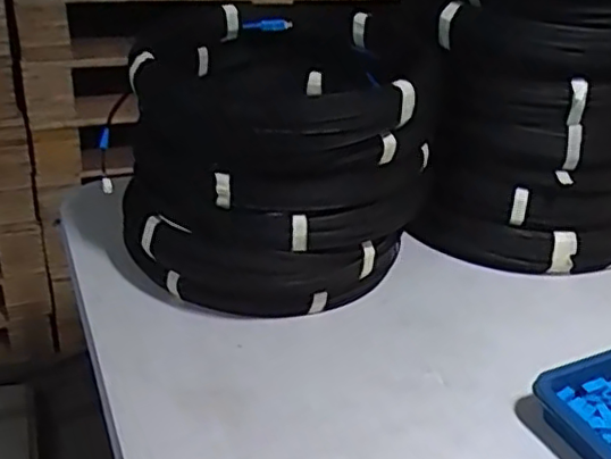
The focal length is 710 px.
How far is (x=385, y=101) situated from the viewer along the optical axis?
57.4cm

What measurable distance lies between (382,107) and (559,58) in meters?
0.19

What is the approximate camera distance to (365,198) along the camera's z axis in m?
0.61

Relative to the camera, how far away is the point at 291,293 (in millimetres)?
638

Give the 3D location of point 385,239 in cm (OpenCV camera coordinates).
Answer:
(7.4, 0.9, 65.4)

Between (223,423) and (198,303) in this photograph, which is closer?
(223,423)

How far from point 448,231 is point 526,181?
9.5cm

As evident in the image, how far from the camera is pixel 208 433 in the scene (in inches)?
21.13

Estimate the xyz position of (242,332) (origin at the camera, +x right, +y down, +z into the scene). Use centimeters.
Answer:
(-5.7, 9.2, 64.0)

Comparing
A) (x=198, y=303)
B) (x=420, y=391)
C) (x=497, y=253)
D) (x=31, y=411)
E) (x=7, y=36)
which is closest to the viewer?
(x=420, y=391)

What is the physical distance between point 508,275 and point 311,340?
9.60 inches

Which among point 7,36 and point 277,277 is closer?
point 277,277

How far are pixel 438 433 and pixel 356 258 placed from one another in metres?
0.17

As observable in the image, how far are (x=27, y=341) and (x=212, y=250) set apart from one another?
111.8 centimetres

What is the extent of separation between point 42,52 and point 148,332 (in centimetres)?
76.6

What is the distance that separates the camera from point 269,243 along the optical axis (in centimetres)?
60.3

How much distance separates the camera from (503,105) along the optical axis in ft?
2.14

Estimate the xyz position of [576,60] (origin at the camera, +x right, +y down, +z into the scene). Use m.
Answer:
(0.246, -0.153, 0.645)

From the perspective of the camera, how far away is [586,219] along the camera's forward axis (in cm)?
74.2

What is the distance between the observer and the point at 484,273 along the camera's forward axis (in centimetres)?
75.4

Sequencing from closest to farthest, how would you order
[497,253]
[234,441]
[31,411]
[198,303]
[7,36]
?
[234,441] < [198,303] < [497,253] < [7,36] < [31,411]

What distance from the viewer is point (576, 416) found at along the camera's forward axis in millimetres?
556

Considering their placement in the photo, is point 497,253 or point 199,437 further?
point 497,253
